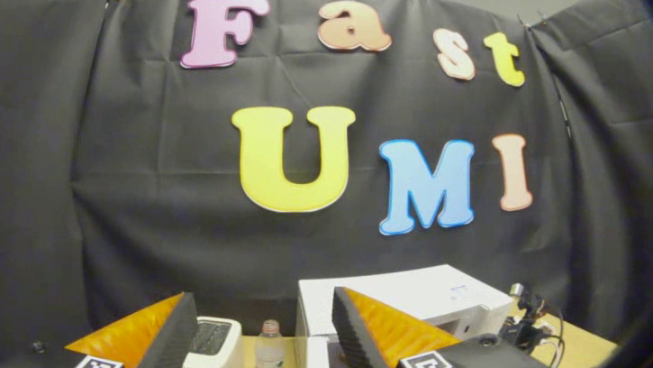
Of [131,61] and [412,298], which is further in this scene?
[131,61]

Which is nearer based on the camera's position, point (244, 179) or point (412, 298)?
point (412, 298)

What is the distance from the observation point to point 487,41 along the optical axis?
97.6cm

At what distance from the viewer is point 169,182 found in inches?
27.03

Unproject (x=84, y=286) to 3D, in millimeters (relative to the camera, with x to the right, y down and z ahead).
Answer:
(-690, 376, 581)

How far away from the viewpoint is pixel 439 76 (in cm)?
90.1

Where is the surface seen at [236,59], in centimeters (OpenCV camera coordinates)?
(-26.5, -43.8, 78.4)

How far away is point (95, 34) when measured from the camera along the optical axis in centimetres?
63.3

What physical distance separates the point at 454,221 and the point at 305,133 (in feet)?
1.879

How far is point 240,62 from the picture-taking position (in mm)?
784

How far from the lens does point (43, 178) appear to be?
1.537 feet

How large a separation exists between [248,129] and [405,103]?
50.0 cm

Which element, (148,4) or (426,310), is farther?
(148,4)

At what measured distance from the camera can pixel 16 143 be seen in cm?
36.7

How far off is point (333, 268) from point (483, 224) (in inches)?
22.06

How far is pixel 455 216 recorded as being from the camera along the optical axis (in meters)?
0.879

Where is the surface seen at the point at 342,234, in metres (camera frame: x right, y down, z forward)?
(0.048, 0.157, 0.792)

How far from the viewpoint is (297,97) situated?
0.809 m

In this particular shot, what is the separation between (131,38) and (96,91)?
0.260m

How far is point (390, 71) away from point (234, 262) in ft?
2.660

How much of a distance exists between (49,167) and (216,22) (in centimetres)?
75.6
